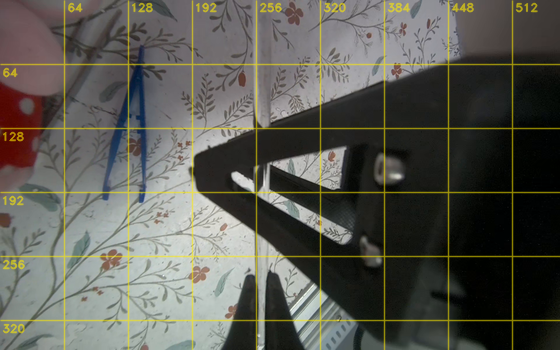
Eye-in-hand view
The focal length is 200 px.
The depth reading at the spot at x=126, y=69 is 0.14m.
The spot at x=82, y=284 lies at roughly 0.15m from the camera.
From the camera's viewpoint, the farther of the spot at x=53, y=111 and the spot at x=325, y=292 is the spot at x=53, y=111.
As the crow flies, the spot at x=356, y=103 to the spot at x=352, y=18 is 0.24m.
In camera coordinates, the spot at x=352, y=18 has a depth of 0.22m.
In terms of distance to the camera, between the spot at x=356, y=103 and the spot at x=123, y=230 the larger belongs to the spot at x=123, y=230.
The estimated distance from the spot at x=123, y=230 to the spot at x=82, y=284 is 0.05m.
